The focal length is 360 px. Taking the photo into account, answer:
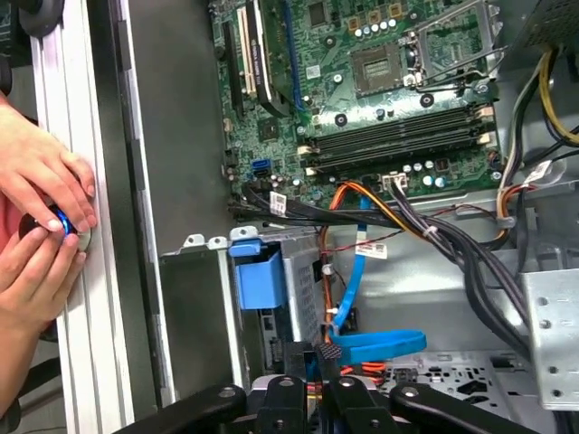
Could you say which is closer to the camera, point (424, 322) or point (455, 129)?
point (455, 129)

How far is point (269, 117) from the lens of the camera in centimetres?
36.0

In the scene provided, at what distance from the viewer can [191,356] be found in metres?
0.267

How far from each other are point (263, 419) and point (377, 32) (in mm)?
333

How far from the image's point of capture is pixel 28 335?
477 millimetres

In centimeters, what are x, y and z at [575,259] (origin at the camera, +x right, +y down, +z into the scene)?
(15.1, 2.0, 18.5)

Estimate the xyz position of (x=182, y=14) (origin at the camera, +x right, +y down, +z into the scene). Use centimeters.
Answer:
(-9.5, -18.7, 32.3)

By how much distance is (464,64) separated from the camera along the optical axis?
0.944ft

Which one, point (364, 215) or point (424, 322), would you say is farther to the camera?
point (424, 322)

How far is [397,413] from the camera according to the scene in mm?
108

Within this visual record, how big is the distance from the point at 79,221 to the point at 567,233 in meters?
0.474

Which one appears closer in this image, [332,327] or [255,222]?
[332,327]

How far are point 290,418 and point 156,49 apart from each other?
274 millimetres

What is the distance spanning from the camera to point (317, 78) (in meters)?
0.343

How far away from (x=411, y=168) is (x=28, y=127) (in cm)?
44.0

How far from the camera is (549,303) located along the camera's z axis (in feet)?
0.515

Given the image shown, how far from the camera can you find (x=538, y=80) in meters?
0.274

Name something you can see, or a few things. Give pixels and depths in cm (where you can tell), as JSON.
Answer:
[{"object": "blue flat cable", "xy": [380, 344]}, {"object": "blue carrier", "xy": [258, 276], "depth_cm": 20.9}]
